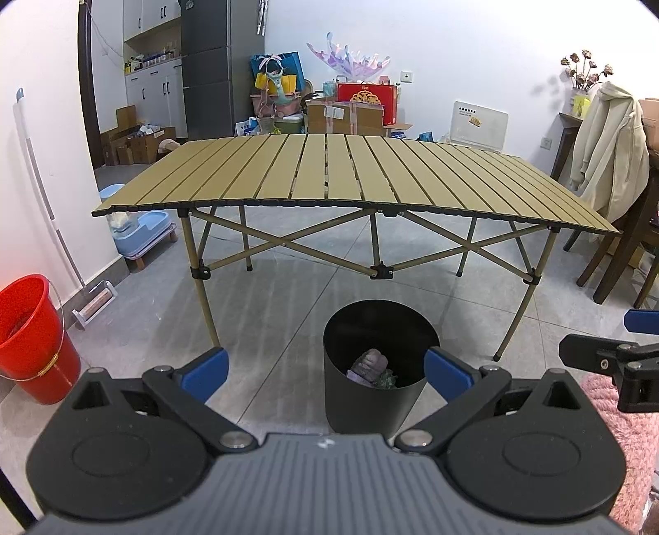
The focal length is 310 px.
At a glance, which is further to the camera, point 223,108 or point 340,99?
point 223,108

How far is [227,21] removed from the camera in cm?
163.9

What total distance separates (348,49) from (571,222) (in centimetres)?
230.7

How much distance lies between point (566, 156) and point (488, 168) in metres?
1.818

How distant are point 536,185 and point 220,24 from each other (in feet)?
7.844

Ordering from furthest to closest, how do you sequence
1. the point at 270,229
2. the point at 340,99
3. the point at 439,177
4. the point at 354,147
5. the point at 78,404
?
the point at 340,99, the point at 270,229, the point at 354,147, the point at 439,177, the point at 78,404

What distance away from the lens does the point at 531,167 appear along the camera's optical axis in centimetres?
83.6

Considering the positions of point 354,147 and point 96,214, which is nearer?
point 96,214

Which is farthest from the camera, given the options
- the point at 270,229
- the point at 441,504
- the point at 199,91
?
the point at 199,91

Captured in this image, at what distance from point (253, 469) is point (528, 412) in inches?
2.59

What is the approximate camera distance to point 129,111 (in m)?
2.635

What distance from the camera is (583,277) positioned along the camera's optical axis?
1097 millimetres

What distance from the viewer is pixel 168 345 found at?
0.852 metres

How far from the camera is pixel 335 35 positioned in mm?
1957

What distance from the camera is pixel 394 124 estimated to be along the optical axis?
1899mm

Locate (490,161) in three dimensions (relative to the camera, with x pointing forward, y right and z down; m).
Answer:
(0.796, 0.494, -0.342)

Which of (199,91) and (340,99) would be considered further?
(199,91)

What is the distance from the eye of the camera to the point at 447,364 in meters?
0.114

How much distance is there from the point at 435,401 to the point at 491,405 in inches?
30.04

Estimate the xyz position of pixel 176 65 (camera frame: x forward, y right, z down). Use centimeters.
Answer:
(223.0, -148.3, -204.8)

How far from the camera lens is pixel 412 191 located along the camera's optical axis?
1.753 feet

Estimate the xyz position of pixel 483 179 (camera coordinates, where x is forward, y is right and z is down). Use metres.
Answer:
(0.647, 0.373, -0.229)

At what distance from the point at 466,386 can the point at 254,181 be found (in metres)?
0.547
